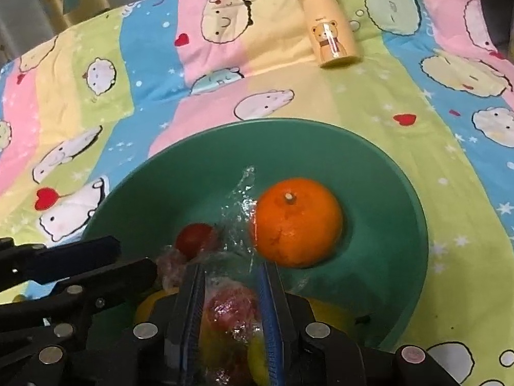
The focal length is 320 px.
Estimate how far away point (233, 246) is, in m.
0.232
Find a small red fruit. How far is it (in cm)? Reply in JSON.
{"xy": [196, 238], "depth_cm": 24.1}
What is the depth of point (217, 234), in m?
0.244
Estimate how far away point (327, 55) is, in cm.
42.4
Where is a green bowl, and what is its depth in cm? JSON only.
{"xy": [379, 187], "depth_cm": 18.0}
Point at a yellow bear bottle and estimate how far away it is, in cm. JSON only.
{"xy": [331, 31], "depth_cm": 40.9}
